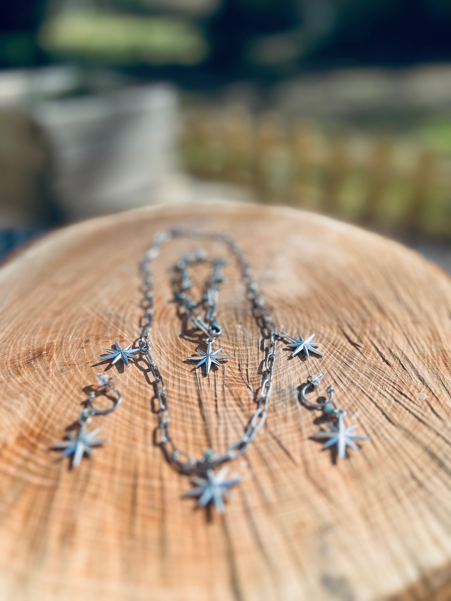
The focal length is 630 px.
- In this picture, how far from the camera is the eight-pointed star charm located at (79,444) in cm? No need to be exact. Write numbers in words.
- twenty-six centimetres
